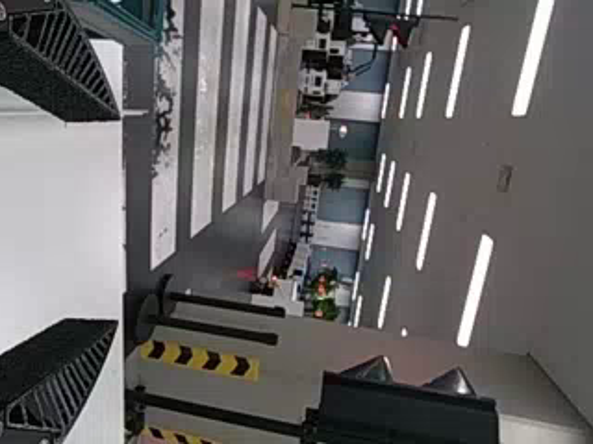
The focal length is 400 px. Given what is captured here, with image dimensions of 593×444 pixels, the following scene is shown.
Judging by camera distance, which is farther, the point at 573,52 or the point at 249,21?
the point at 249,21

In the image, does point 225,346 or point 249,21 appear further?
point 249,21

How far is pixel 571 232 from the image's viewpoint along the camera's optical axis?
281.7 centimetres

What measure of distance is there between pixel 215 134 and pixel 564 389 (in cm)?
318.2

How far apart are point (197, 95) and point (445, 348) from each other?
2644 millimetres

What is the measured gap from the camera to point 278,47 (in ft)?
20.228

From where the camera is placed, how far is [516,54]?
13.359 feet

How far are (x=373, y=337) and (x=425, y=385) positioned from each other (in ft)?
4.013

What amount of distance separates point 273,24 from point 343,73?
425.8 cm

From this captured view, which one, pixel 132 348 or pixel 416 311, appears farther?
pixel 416 311

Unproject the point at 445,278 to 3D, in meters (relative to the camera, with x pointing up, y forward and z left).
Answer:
(-0.713, 5.251, -1.863)

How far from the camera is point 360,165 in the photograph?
14.422m

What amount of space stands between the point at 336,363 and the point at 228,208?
2334 millimetres

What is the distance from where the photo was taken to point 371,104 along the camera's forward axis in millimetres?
14054

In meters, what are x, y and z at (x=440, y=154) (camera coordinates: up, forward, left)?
(1.037, 6.345, -2.173)

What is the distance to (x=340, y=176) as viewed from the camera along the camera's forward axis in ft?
47.768

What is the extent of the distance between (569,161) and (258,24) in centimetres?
346.4

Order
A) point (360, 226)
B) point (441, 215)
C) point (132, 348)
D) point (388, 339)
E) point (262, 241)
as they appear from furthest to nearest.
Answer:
point (360, 226) > point (262, 241) > point (441, 215) > point (388, 339) > point (132, 348)

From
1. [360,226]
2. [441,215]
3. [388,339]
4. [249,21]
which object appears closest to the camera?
[388,339]

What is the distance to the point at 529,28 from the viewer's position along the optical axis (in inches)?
152.97

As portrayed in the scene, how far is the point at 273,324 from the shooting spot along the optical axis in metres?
3.081

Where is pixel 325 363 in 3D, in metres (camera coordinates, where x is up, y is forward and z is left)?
(-0.930, 2.663, -0.182)

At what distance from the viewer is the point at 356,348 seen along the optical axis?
2898 mm
